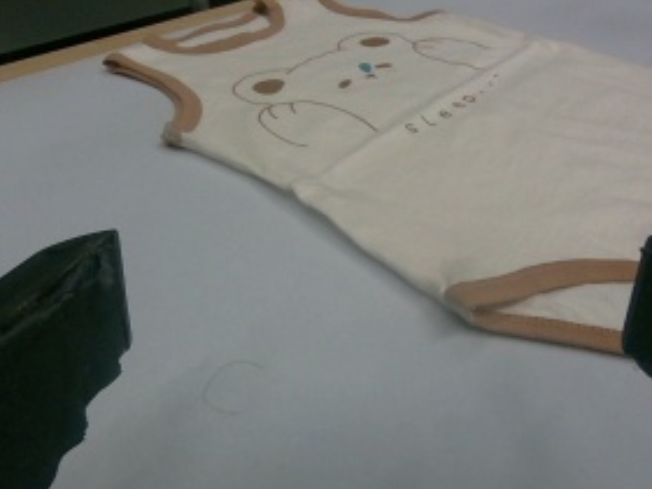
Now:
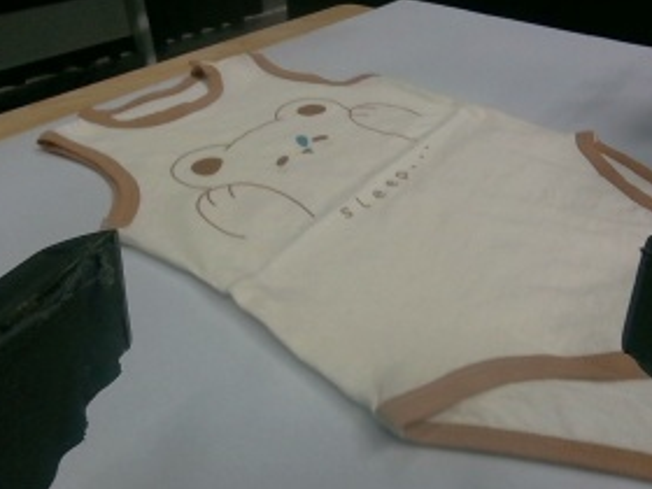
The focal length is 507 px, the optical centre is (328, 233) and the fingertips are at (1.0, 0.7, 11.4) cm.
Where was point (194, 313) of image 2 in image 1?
[255, 207]
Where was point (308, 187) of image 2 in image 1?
[371, 106]
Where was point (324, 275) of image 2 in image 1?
[388, 180]
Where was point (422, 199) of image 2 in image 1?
[491, 119]
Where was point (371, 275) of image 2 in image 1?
[437, 182]
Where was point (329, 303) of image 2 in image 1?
[393, 204]
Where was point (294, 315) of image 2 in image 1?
[357, 212]
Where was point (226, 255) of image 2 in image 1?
[287, 159]
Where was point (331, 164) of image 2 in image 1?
[395, 87]
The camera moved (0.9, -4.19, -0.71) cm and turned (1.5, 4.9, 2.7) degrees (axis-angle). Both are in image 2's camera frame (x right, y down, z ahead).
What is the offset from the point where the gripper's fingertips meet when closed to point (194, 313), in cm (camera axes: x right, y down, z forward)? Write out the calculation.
Match in image 1: (255, 207)
Lens distortion: small
Corrected for the turn = (255, 207) rotated by (-1.5, -4.9, -2.7) degrees = (209, 225)
Disparity in y = 225 - 313 = -88 px
Pixels from centre = 225 - 233 = -8 px
Depth = (focal length * move down - pixels from centre * move ahead) / disparity = (507 * (-4.19) - (-8) * (-0.71)) / (-88) = (-2124.33 - 5.68) / (-88) = -2130.01 / (-88) = 24.2 cm
Right of the camera = (x - centre x) * depth / focal length = (194 - 328) * 24.2 / 507 = -6.4 cm
Down from the camera = (y - centre y) * depth / focal length = (313 - 233) * 24.2 / 507 = 3.8 cm
From the fingertips = (right, down, depth) - fingertips = (-6.4, 3.8, 24.2) - (1.0, 0.7, 11.4) = (-7.4, 3.1, 12.8) cm
Between the fingers? no
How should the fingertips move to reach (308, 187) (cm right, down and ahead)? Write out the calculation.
Match in image 1: (371, 106)
Lens distortion: small
Corrected for the turn = (371, 106) rotated by (-1.5, -4.9, -2.7) degrees = (322, 120)
Disparity in y = 120 - 187 = -67 px
Pixels from centre = 120 - 233 = -113 px
Depth = (focal length * move down - pixels from centre * move ahead) / disparity = (507 * (-4.19) - (-113) * (-0.71)) / (-67) = (-2124.33 - 80.23) / (-67) = -2204.56 / (-67) = 32.9 cm
Right of the camera = (x - centre x) * depth / focal length = (308 - 328) * 32.9 / 507 = -1.3 cm
Down from the camera = (y - centre y) * depth / focal length = (187 - 233) * 32.9 / 507 = -3.0 cm
From the fingertips = (right, down, depth) - fingertips = (-1.3, -3.0, 32.9) - (1.0, 0.7, 11.4) = (-2.3, -3.7, 21.5) cm
Between the fingers? no
